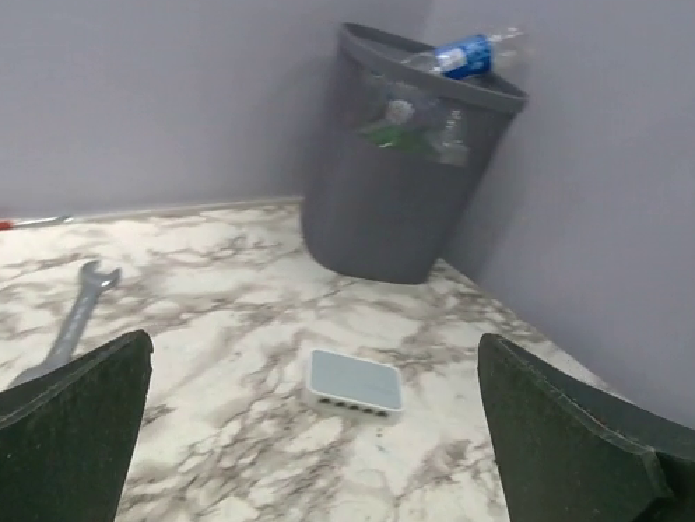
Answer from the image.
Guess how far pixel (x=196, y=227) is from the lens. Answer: 0.776 m
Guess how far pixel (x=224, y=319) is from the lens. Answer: 0.623 m
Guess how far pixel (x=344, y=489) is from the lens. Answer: 0.479 m
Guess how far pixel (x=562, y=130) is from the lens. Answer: 0.805 m
